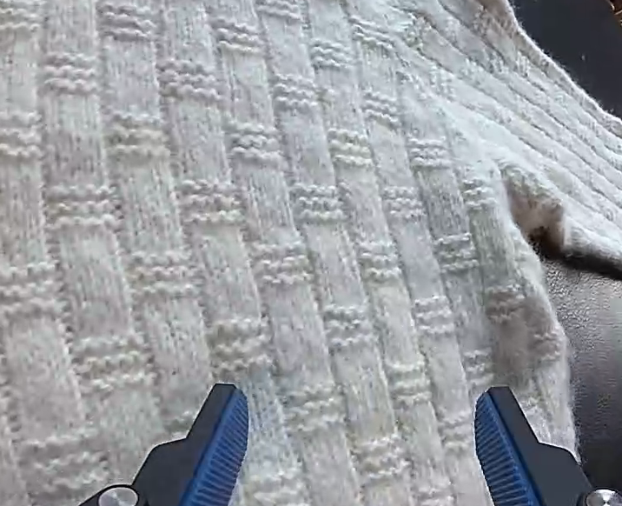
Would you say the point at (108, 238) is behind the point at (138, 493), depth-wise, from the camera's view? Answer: yes
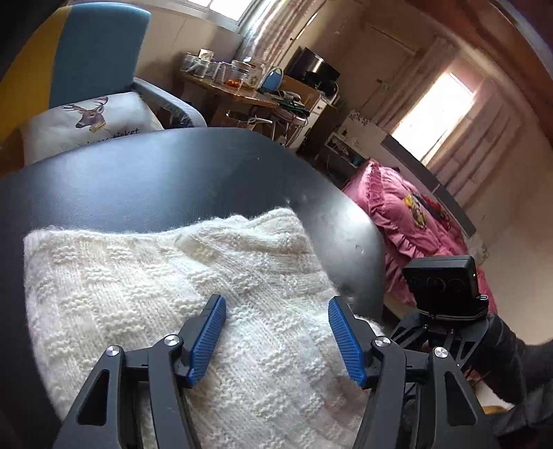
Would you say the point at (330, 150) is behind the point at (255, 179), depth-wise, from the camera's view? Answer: yes
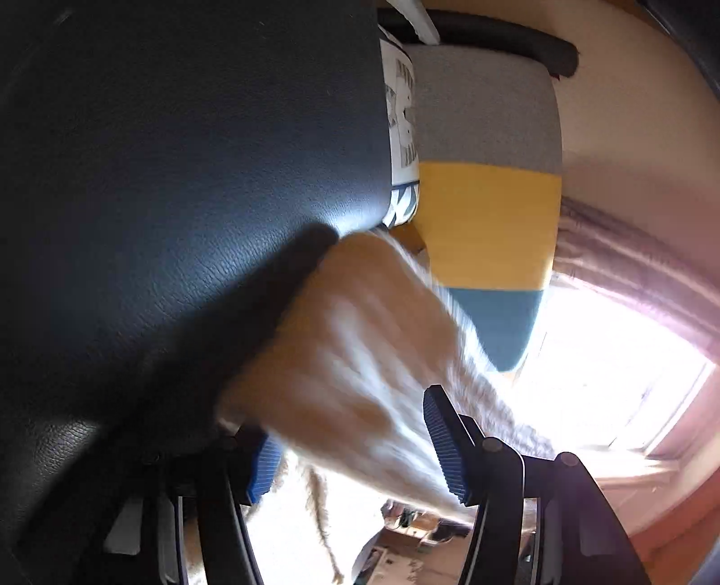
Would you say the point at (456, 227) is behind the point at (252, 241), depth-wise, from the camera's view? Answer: yes
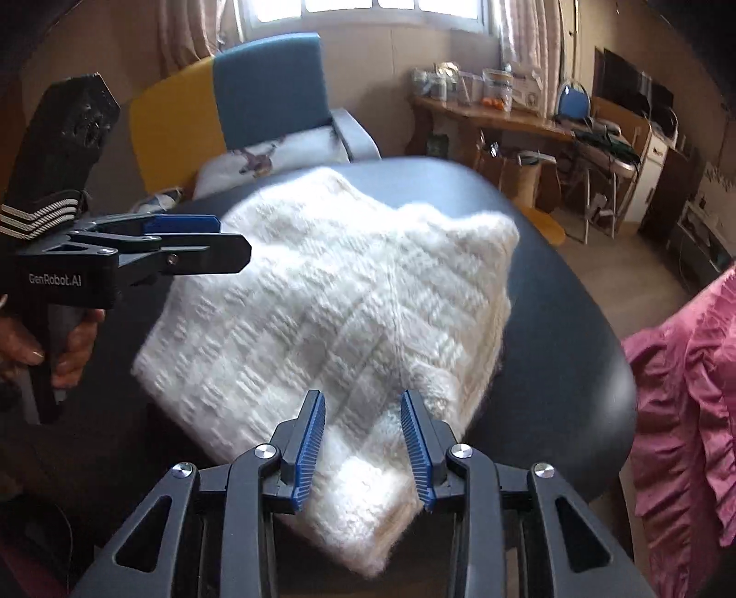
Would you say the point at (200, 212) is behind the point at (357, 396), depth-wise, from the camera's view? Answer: yes
